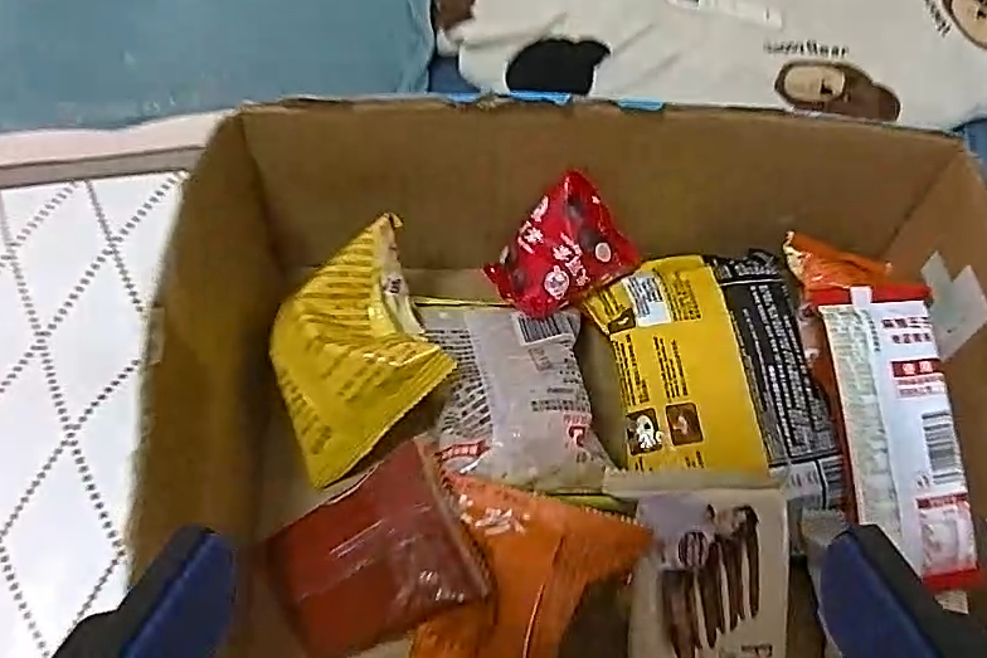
Hit the open cardboard box located at x=219, y=264 from its right side, as seen in the image: would it move toward the picture's middle? Answer: No.
Which way should I slide the crop box to centre the bear-print pillow located at x=773, y=25, right or left? Answer: Right.
